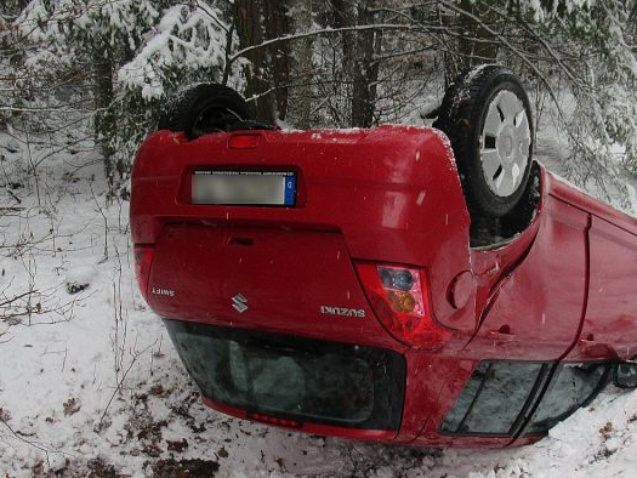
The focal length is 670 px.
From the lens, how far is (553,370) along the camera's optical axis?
336 centimetres

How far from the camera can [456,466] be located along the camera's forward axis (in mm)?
3572

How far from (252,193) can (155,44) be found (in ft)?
15.4

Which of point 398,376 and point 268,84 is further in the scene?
point 268,84

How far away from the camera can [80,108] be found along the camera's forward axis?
31.4 feet

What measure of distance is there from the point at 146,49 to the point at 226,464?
439cm

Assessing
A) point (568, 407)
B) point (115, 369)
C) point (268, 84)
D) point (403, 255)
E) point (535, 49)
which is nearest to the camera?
point (403, 255)

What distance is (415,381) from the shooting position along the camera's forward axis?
2.65 meters

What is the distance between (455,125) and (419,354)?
2.94ft

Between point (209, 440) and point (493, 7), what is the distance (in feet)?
14.7

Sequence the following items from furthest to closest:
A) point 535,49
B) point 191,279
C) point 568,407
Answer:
point 535,49, point 568,407, point 191,279

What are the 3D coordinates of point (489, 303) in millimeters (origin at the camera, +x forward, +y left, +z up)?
(2705, -707, -268)

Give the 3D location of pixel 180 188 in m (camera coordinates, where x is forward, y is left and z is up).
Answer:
(2.77, 0.53, 0.19)

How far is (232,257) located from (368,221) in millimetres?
605

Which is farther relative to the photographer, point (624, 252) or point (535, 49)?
point (535, 49)

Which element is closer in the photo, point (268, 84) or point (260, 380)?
point (260, 380)

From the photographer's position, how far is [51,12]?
803 cm

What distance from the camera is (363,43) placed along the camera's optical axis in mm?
7700

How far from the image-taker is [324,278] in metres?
2.42

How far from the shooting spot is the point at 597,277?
3.41 metres

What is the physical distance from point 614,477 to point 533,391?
593 millimetres

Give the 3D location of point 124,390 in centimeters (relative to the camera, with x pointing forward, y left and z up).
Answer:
(421, 118, -94)

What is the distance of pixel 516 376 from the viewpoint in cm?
312
